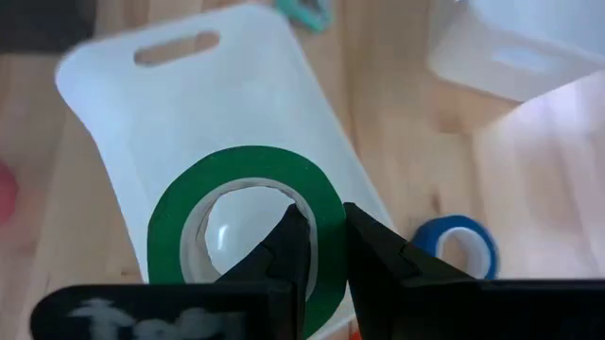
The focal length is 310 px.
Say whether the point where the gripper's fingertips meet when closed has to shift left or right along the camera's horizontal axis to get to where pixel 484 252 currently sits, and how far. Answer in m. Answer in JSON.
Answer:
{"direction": "right", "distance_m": 0.131}

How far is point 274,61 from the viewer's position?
0.741ft

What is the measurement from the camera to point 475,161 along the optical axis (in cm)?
28.7

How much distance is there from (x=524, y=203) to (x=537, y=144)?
6.7cm

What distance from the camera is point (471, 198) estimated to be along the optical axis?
0.902 ft

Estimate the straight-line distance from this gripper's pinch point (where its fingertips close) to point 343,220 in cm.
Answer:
1.5

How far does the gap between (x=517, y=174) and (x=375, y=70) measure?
168 millimetres

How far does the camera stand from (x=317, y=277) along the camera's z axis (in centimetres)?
9.0

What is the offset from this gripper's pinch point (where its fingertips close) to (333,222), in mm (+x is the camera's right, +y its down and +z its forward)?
(-1, -2, -16)

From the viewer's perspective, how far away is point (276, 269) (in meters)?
0.063

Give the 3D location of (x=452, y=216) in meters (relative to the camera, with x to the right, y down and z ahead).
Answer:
(0.121, 0.038, 0.244)

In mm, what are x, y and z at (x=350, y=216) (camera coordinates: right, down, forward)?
(15, 14, 93)

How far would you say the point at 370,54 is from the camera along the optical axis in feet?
0.991

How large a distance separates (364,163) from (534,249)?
0.560 ft

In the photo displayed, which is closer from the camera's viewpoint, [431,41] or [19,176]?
[19,176]

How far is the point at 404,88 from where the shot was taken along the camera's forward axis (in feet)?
0.975

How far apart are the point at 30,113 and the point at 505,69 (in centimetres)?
39.3

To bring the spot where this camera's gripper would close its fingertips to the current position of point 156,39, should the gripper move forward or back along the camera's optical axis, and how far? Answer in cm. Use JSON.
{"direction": "forward", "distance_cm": 7.9}

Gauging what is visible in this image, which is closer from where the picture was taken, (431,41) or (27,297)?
(27,297)

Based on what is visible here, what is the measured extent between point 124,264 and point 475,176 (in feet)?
0.984

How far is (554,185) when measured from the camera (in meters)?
0.293

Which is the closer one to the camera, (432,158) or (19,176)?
(19,176)

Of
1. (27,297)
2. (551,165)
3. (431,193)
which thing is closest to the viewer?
(27,297)

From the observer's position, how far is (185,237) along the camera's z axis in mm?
92

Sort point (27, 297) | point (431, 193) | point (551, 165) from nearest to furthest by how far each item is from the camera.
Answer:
point (27, 297)
point (431, 193)
point (551, 165)

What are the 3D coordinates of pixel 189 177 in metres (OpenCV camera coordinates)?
(-0.034, 0.002, 0.093)

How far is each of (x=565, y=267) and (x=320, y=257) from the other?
0.976ft
